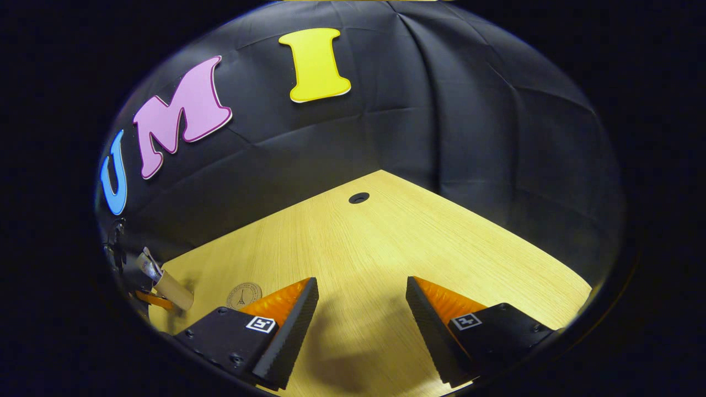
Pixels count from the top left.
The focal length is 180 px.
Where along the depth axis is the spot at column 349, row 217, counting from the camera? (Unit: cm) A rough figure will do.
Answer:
approx. 38 cm
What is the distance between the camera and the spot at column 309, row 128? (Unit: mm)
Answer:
approx. 424 mm
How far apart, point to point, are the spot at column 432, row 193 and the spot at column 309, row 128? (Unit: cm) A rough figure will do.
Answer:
approx. 36 cm
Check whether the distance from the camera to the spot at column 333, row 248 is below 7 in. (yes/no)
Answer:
no
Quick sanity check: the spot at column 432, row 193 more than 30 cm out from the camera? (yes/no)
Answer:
yes
